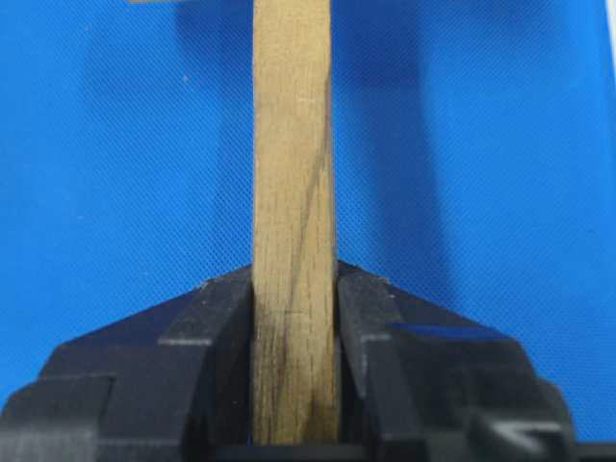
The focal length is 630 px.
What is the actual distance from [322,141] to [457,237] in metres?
0.073

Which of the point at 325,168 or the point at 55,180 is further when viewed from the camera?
the point at 55,180

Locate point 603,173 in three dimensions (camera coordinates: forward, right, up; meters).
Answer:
(0.190, 0.091, 0.020)

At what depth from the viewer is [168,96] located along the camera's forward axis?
7.65 inches

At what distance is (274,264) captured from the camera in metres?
0.125

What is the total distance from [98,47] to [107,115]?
0.078 feet

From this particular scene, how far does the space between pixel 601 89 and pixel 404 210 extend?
0.248 feet

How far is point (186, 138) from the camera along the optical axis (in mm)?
191

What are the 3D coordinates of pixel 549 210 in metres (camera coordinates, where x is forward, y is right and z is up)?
(0.187, 0.073, 0.009)

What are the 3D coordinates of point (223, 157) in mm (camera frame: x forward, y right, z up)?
(189, -24, 25)

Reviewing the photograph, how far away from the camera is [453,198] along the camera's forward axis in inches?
7.41

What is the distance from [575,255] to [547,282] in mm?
12

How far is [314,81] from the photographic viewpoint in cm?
13.0

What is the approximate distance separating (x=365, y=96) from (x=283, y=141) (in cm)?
7.7

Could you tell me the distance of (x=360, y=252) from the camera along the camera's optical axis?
0.188m

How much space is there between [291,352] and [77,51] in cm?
13.2

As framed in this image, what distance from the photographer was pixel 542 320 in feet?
0.584

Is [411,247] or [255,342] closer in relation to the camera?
[255,342]

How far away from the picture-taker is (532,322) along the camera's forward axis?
178 millimetres

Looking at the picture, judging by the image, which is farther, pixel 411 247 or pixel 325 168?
pixel 411 247

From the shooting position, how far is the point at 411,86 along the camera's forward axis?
198mm
